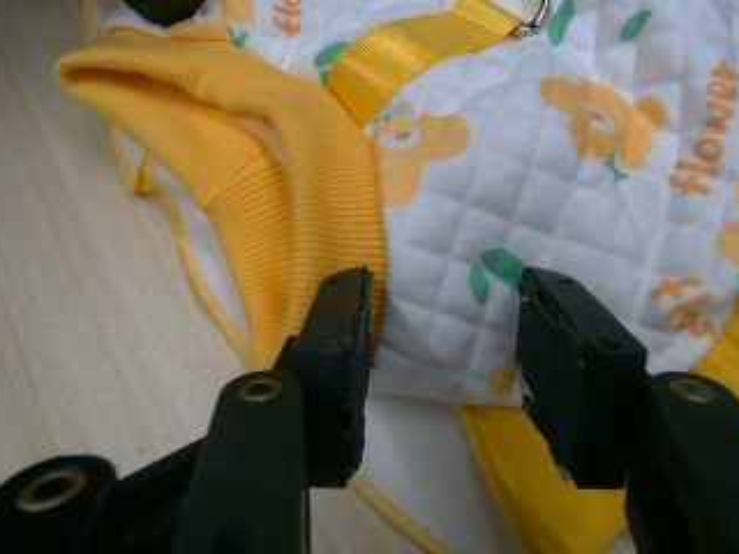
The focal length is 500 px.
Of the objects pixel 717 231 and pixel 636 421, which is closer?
pixel 636 421

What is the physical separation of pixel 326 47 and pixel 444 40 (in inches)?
1.18

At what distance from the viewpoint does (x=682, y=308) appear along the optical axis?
0.342ft

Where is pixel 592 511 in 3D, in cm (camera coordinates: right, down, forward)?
(3.9, 4.1, 8.5)

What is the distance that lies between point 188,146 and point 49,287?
2.52 inches

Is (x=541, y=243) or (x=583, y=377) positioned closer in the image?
(x=583, y=377)

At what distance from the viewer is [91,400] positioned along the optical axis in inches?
5.06

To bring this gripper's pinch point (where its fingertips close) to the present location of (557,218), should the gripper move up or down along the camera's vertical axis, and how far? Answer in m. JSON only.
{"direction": "up", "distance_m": 0.017}

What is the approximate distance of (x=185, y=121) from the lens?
0.390 feet

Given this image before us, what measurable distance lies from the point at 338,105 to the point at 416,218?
3.9 centimetres

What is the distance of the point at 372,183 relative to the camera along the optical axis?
0.092m

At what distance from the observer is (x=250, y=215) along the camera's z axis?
0.340 ft

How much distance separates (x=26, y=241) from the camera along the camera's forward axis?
0.149 m

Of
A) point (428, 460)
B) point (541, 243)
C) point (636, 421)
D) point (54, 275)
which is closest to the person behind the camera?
point (636, 421)

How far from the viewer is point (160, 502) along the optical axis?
0.064 m

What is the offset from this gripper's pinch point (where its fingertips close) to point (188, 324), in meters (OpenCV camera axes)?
(-0.063, 0.006, 0.022)

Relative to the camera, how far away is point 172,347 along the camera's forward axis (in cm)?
13.2

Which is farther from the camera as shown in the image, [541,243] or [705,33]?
[705,33]

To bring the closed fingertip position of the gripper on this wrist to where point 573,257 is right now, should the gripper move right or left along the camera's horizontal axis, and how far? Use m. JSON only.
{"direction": "right", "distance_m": 0.022}

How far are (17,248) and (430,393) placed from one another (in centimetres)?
12.7

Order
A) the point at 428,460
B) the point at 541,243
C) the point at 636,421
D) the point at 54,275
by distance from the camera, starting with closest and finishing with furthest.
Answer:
1. the point at 636,421
2. the point at 541,243
3. the point at 428,460
4. the point at 54,275

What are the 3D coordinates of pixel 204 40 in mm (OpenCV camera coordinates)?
(-44, -63, 136)

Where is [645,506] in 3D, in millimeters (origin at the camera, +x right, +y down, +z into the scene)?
(35, 29, 61)

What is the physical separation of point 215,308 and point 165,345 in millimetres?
16

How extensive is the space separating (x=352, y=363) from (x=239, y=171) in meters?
0.055

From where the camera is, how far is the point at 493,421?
10.8 centimetres

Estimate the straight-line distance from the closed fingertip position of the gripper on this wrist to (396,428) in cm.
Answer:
3.1
